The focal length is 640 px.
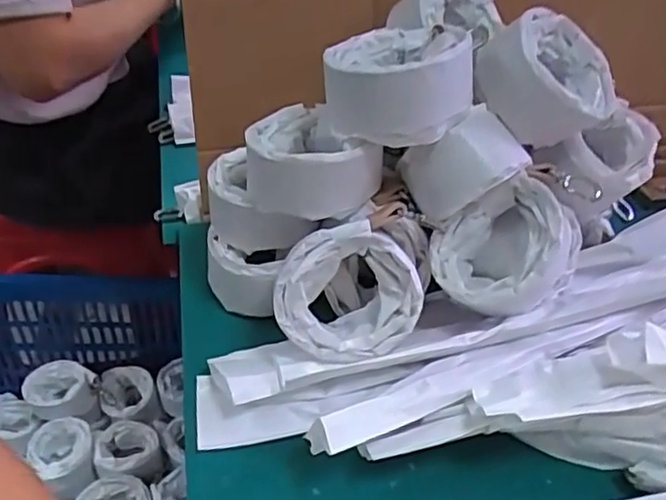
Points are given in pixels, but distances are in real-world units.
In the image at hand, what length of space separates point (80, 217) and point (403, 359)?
68.8 centimetres

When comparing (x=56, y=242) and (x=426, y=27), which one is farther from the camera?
(x=56, y=242)

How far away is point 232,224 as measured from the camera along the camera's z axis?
1.597 ft

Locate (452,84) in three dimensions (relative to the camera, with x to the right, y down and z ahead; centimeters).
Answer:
(7.7, -10.7, 41.5)

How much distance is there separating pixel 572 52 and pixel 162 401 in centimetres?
81.0

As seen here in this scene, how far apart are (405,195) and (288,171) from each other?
10.0 centimetres

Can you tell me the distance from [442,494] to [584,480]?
100 millimetres

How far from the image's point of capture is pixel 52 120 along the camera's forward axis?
824 mm

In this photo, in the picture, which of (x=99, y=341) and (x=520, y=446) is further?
(x=99, y=341)

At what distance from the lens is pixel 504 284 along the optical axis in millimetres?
450

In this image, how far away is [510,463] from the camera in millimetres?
447

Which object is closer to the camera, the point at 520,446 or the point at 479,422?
the point at 479,422

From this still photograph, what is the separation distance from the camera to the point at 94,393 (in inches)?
40.86

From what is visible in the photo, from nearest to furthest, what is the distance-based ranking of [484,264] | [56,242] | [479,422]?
[479,422], [484,264], [56,242]

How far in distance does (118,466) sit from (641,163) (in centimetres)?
82.7

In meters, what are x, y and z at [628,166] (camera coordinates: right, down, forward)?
(0.237, -0.067, 0.524)

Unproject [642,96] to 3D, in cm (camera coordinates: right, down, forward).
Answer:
(32.0, -15.9, 67.6)

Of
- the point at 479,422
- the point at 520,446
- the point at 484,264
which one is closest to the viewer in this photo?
the point at 479,422

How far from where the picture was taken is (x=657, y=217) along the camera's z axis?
59.7cm

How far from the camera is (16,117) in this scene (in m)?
0.838

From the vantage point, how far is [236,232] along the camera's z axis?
1.601 feet

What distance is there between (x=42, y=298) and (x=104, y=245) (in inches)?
5.04

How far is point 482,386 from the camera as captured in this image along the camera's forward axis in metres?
0.422
